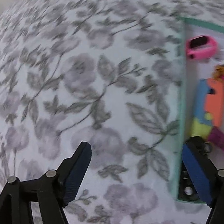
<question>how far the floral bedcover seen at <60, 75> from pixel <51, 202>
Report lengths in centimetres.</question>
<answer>22.0 centimetres</answer>
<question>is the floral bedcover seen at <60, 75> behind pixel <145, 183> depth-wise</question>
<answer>Yes</answer>
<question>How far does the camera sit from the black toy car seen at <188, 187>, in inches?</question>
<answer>Estimated at 4.9 inches.</answer>
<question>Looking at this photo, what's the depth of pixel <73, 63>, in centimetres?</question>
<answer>Maybe 24.2 centimetres.</answer>
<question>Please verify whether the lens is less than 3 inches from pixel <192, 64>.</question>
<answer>No</answer>
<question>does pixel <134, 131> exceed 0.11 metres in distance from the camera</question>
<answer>Yes</answer>
